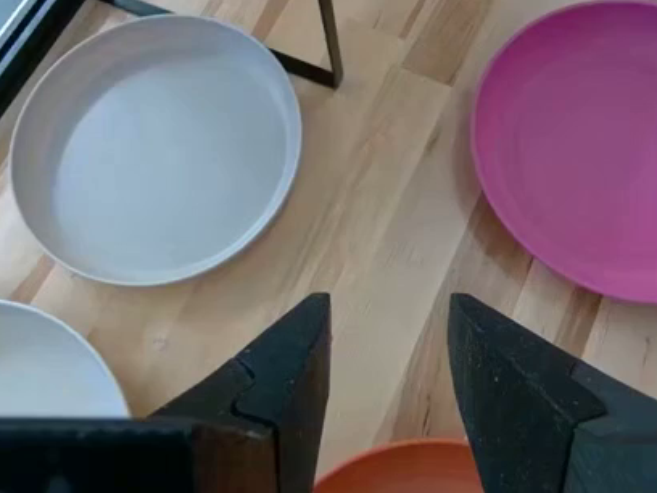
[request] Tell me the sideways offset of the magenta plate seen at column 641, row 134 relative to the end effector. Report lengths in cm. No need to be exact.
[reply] Laterally, the magenta plate seen at column 641, row 134 lies away from the gripper tips by 18 cm to the right.
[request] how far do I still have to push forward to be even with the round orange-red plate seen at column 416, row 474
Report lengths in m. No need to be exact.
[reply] Along the tool axis, the round orange-red plate seen at column 416, row 474 sits beyond the tool tip by 0.11 m.
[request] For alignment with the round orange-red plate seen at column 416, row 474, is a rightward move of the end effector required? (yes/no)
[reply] Yes.
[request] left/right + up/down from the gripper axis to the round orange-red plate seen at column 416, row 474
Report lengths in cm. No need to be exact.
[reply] To center the round orange-red plate seen at column 416, row 474 on the tool axis, the gripper moves 2 cm to the right and 16 cm down.
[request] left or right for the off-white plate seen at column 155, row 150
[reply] With respect to the fingers, the off-white plate seen at column 155, row 150 is located on the left.
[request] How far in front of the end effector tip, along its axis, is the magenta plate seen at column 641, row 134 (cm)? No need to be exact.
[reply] The approach depth from the fingertips to the magenta plate seen at column 641, row 134 is about 24 cm.
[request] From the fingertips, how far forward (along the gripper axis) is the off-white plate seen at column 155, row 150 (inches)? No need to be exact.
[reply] The fingertips would come level with the off-white plate seen at column 155, row 150 after a forward move of 10 in.
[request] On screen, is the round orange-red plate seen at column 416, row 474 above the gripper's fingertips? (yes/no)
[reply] No.
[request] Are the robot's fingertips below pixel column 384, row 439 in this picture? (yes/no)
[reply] No.
